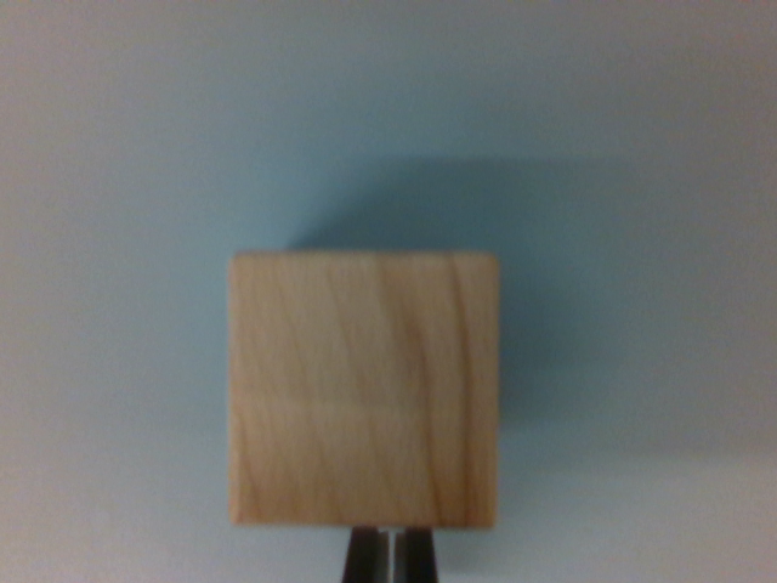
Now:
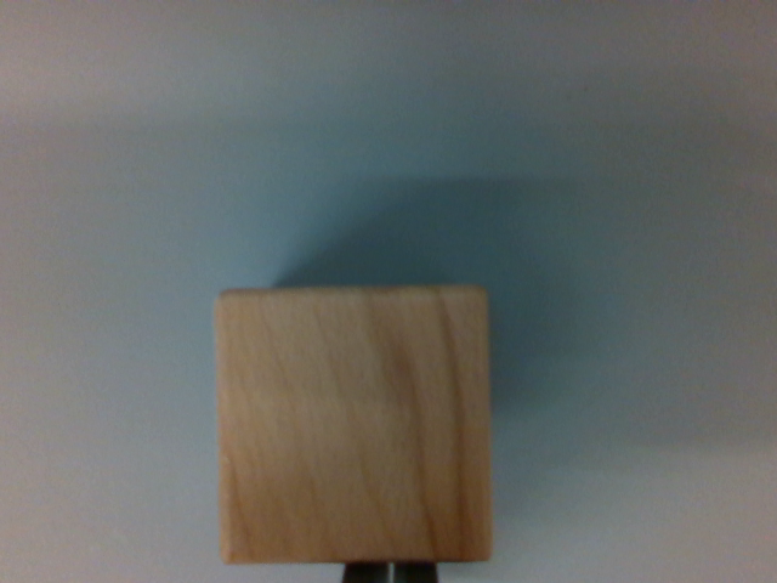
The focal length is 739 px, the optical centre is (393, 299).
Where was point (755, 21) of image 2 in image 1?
out of view
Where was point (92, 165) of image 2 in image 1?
out of view
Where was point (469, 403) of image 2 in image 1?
moved
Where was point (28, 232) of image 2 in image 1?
out of view
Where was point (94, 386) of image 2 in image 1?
[90, 41]
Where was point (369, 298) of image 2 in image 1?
moved
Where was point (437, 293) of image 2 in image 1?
moved
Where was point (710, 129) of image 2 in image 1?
out of view
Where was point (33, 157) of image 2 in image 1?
out of view
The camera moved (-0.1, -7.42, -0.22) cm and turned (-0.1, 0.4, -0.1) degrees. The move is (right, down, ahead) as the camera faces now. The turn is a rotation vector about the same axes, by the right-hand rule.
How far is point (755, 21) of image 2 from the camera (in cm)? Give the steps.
In image 1: out of view, so can't triangulate
Depth ≈ 15.9 cm
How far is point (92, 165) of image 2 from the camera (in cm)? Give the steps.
In image 1: out of view, so can't triangulate
Depth ≈ 15.9 cm
